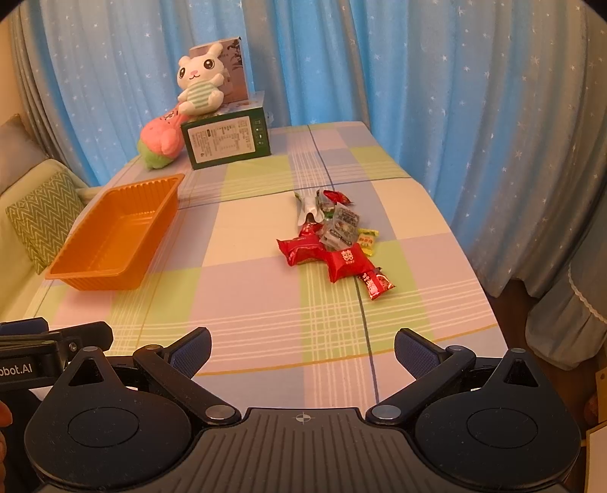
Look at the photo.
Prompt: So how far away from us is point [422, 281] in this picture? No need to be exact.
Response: 14 in, roughly.

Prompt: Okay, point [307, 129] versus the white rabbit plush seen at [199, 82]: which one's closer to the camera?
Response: The white rabbit plush seen at [199, 82] is closer.

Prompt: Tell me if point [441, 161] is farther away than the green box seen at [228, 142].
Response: Yes.

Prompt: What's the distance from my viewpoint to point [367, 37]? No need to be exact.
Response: About 26 in from the camera.

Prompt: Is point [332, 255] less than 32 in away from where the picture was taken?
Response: Yes.

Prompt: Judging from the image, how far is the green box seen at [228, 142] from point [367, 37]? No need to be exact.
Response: It's about 22 in.

